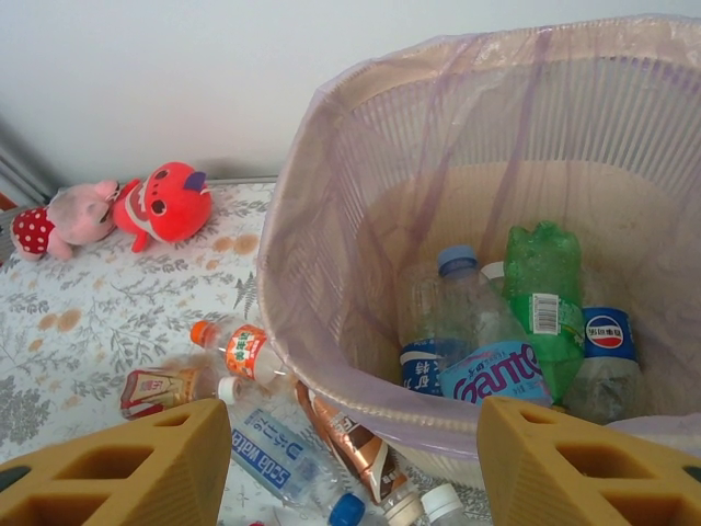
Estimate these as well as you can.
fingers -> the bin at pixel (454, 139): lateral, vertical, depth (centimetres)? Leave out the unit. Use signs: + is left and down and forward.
-7.8, -1.0, 26.9

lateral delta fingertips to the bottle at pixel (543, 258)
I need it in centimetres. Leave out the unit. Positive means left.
-15.0

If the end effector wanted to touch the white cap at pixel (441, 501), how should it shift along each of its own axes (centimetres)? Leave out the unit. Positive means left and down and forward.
-7.5, 26.5, 16.3

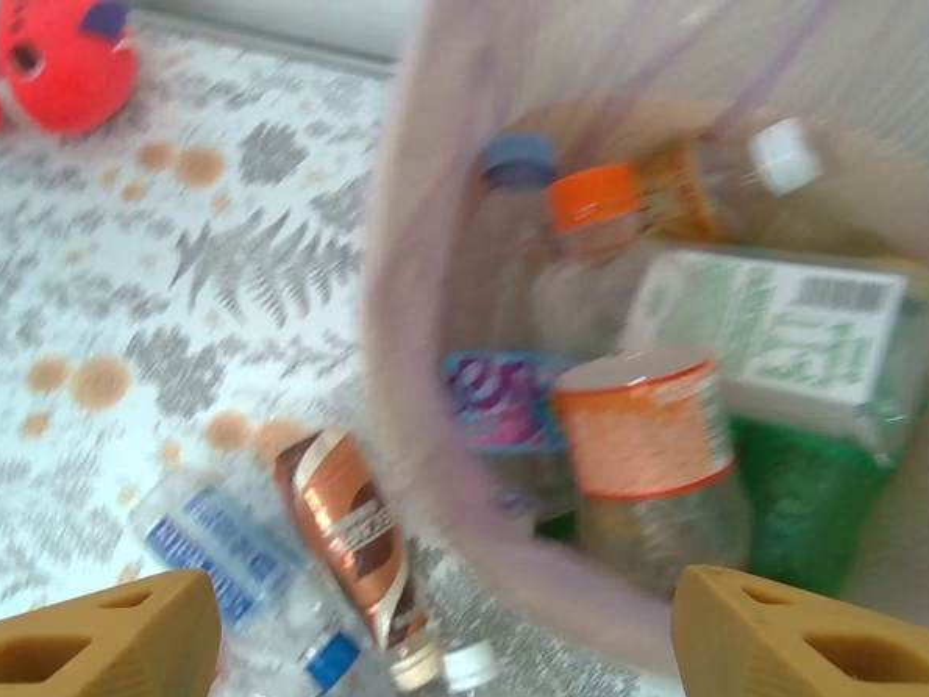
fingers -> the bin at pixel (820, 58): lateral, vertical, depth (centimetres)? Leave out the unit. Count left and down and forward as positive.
-14.9, -7.7, 20.2

